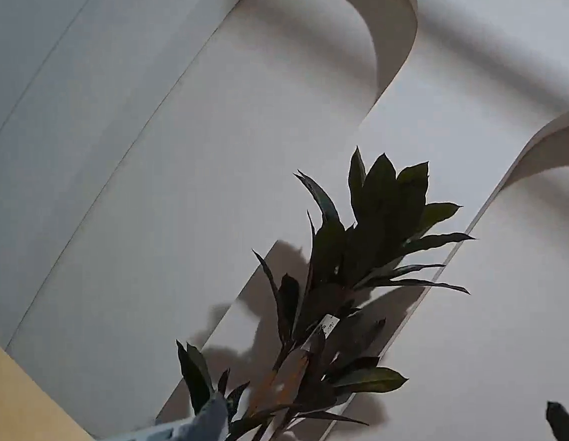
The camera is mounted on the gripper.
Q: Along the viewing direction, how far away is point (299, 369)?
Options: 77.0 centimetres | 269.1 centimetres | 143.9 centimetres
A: 143.9 centimetres
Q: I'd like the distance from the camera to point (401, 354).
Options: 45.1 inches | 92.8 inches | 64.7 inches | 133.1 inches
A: 64.7 inches
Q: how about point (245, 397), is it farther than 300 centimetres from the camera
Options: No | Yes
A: No
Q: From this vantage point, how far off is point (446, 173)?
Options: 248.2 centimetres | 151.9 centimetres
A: 151.9 centimetres
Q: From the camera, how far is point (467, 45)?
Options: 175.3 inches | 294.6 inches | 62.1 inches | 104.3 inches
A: 62.1 inches
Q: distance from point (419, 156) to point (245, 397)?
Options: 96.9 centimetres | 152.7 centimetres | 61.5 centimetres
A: 96.9 centimetres
